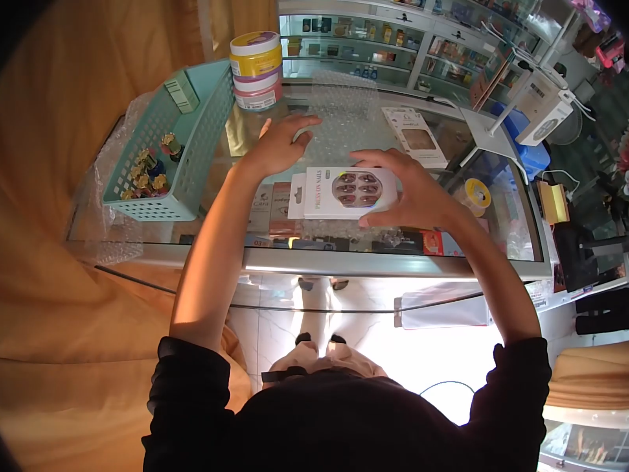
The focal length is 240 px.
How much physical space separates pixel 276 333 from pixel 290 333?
78 mm

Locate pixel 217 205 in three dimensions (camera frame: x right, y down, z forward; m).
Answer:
(-0.111, -0.036, 0.259)

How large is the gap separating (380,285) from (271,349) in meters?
0.689

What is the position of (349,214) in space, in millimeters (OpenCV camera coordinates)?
(42, -26, 288)

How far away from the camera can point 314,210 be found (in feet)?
0.963

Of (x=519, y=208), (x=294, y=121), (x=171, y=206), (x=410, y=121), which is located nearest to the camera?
(x=171, y=206)

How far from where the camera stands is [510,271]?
0.216 m

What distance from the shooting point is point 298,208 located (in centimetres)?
31.0

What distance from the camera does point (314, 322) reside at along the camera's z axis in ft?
4.074

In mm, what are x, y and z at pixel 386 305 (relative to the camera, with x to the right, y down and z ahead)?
(399, 384, 1267)

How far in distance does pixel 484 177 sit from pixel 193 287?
0.688 m

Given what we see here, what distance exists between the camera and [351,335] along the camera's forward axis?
47.90 inches

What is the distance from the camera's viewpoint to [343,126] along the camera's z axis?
1.187ft

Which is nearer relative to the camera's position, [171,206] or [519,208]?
[171,206]

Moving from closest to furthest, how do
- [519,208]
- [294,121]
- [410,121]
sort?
1. [294,121]
2. [410,121]
3. [519,208]

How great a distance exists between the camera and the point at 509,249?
420mm

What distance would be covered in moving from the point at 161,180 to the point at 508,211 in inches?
26.83

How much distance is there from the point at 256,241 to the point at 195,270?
12.9 centimetres

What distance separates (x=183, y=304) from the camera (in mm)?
224

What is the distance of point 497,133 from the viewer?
32.8cm

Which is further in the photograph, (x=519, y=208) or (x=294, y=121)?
(x=519, y=208)

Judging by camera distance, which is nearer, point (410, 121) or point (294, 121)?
point (294, 121)

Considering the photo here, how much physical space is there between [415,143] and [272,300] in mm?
1108
